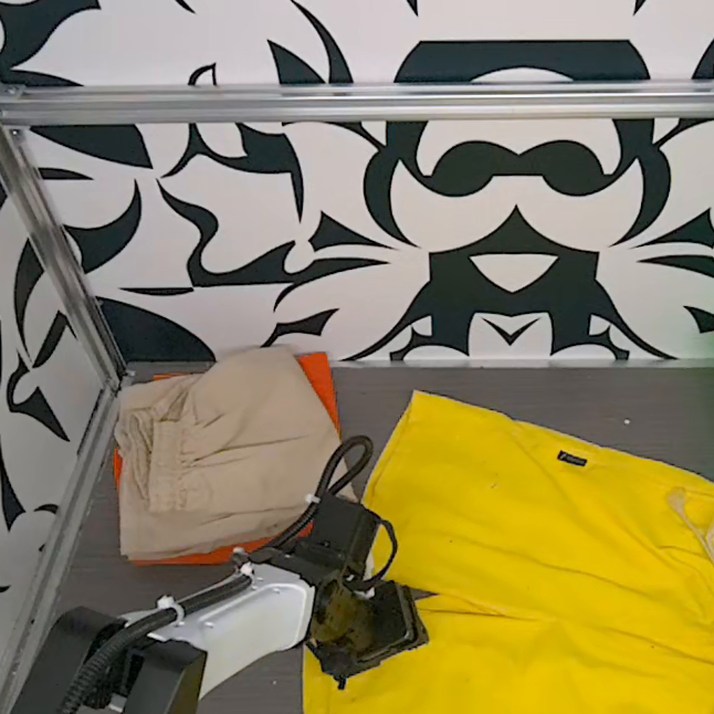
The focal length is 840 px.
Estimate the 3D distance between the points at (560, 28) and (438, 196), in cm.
25.8
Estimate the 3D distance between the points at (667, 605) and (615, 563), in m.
0.081
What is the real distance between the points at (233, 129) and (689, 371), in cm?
71.1
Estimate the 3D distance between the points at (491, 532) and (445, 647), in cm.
16.6
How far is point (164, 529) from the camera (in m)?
0.992
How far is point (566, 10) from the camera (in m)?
0.900
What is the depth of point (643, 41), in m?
0.926
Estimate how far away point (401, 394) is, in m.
1.210
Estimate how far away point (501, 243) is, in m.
1.123
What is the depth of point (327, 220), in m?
1.105
